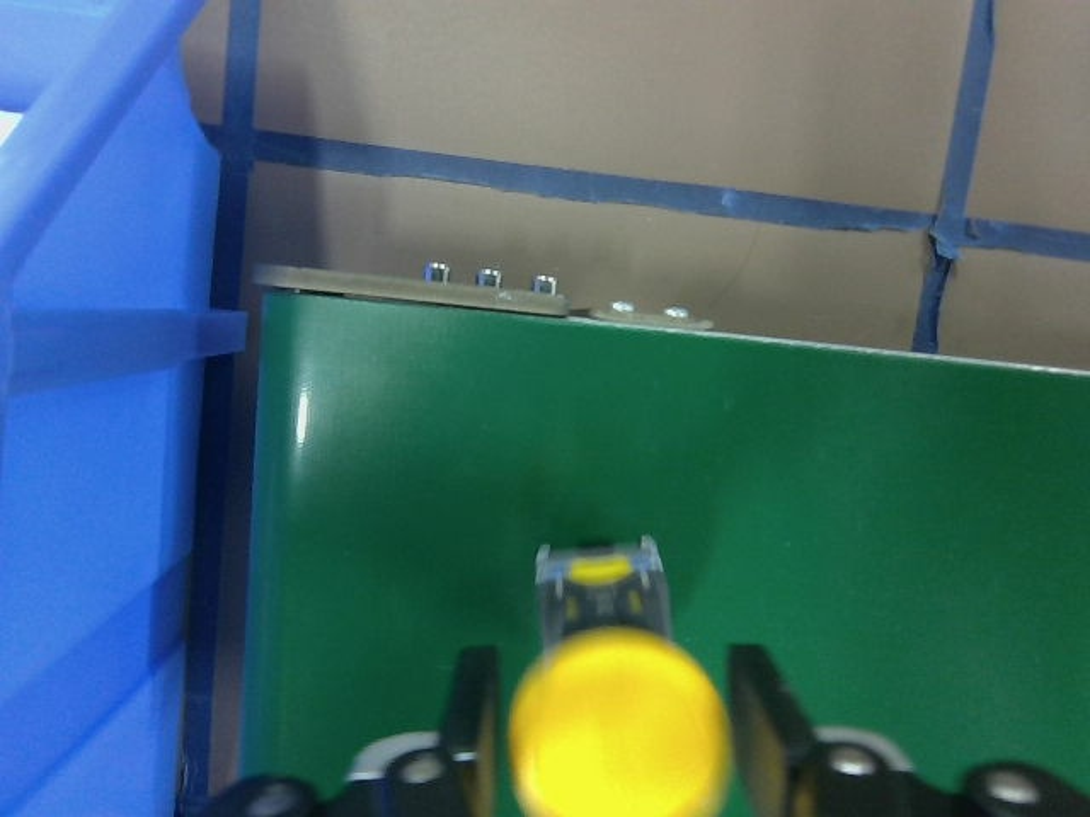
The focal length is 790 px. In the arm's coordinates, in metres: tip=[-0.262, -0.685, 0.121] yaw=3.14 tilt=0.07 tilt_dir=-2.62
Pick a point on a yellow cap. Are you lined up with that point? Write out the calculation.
Yellow cap: pixel (622, 724)
Going straight down, the gripper lands at: (611, 694)
Offset right in the picture ≈ 0.000 m
Offset up in the picture ≈ 0.000 m
Picture right, in the arm's axes = (cos(yaw), sin(yaw)) = (cos(3.14), sin(3.14)) = (-1.000, 0.002)
Picture up, in the arm's axes = (-sin(yaw), cos(yaw)) = (-0.002, -1.000)
Move = offset right * picture right + offset up * picture up = 0.000 * (-1.000, 0.002) + 0.000 * (-0.002, -1.000) = (0.000, 0.000) m
Target = tip + move = (-0.262, -0.685) + (0.000, 0.000) = (-0.262, -0.685) m
Length of the move = sqrt(0.000^2 + 0.000^2) = 0.000 m
Lined up (within 0.02 m)? 0.000 < 0.02, so yes
